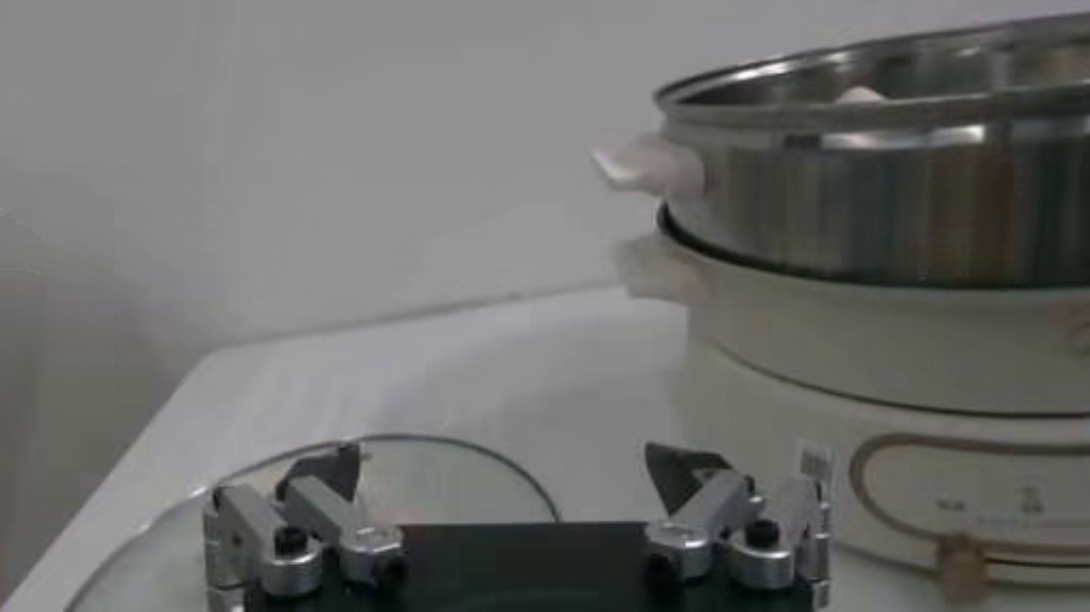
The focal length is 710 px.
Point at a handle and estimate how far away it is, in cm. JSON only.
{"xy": [660, 167], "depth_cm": 34.9}
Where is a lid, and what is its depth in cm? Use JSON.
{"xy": [433, 481], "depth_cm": 46.3}
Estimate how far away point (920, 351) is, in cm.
28.3
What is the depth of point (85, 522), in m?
0.491
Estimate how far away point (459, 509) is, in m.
0.433
